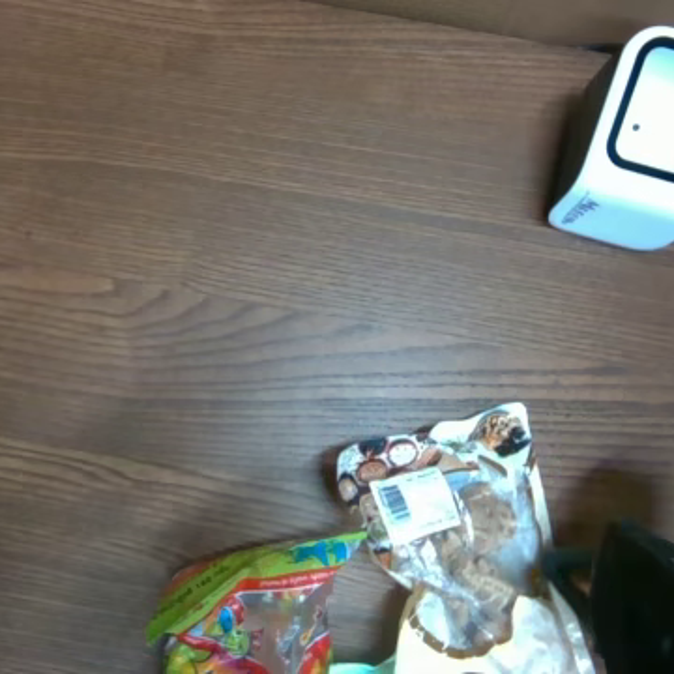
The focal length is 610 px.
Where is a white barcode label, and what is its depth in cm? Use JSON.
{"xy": [414, 497], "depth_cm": 40.3}
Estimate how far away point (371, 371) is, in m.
0.43
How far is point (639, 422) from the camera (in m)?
0.43
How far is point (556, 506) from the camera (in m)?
0.42
